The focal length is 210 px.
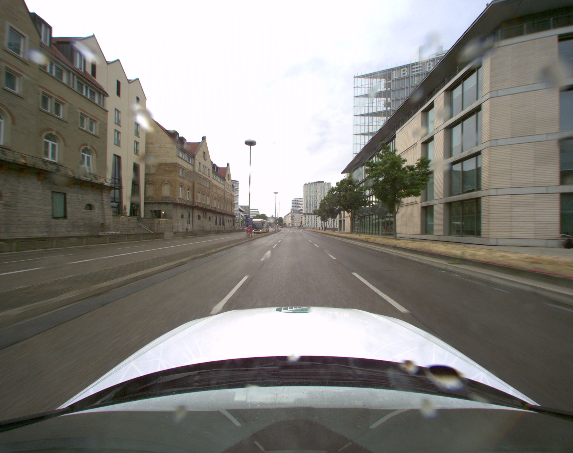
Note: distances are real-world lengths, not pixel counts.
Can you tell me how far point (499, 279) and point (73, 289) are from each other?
10.2 m

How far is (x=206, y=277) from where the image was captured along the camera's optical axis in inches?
263

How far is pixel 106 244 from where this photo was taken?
19.0 meters

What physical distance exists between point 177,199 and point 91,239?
22116 mm

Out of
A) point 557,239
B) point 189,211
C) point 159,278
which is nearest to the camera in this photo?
point 159,278

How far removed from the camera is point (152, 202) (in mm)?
38149

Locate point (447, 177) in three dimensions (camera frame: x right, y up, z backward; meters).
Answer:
(15.34, 4.64, -20.90)

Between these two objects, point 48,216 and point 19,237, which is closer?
point 19,237

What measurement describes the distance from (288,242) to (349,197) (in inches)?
597

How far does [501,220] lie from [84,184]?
36.1m

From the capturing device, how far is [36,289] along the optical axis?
187 inches

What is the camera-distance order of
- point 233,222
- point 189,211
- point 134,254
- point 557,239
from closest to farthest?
point 134,254, point 557,239, point 189,211, point 233,222

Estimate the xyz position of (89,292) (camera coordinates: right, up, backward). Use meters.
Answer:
(-4.51, -1.49, -4.80)

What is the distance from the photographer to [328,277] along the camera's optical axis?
6.58m

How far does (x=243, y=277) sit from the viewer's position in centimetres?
656

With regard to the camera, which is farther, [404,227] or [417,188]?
[404,227]

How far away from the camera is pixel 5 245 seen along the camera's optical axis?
1244 cm

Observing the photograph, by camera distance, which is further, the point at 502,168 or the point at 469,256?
the point at 502,168

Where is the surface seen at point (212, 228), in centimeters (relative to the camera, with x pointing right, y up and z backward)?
(-1937, -72, -5358)

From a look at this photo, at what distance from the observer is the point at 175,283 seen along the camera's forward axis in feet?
19.4

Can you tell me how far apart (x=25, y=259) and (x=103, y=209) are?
14400mm

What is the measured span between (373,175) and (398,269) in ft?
43.0

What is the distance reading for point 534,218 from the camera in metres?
15.2
